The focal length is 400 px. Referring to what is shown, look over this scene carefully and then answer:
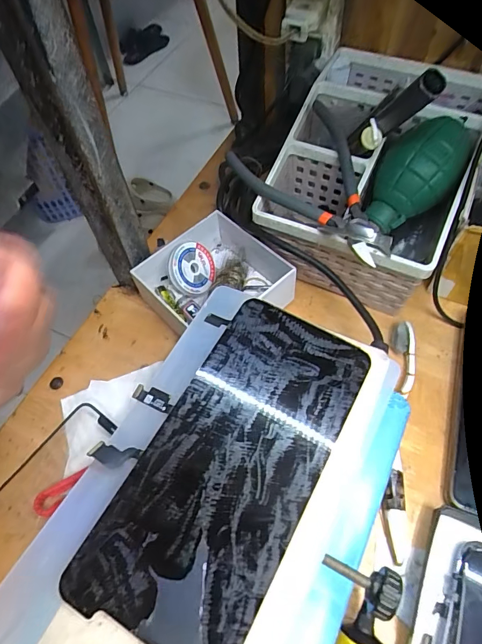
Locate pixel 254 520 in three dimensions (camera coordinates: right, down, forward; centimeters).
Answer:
(0.6, 8.0, 16.4)

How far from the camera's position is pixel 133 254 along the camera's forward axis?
0.359 m

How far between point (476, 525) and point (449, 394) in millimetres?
93

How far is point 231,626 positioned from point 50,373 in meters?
0.269

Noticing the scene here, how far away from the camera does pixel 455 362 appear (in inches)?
13.03

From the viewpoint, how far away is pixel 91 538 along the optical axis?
0.162m

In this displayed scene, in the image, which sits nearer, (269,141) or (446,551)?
(446,551)

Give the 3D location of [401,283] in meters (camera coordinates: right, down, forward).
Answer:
(0.125, -0.030, 0.315)

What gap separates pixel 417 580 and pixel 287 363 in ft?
0.603

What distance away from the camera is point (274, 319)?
20.6 centimetres

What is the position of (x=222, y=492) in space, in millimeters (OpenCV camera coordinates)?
(-8, 72, 170)

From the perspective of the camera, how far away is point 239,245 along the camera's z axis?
386mm

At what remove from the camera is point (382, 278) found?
0.322 meters

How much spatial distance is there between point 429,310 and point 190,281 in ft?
0.700

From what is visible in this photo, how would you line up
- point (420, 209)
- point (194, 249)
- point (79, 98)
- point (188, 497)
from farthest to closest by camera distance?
point (194, 249), point (420, 209), point (79, 98), point (188, 497)

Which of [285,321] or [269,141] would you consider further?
[269,141]

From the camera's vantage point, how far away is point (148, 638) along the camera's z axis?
14.6cm

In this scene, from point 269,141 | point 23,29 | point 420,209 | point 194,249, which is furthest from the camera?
point 269,141

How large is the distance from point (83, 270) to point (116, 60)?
36.36 inches

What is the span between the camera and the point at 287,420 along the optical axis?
183 mm

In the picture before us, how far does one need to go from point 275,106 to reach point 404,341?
252 millimetres

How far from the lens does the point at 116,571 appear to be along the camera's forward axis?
0.512ft

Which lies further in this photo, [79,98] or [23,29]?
[79,98]
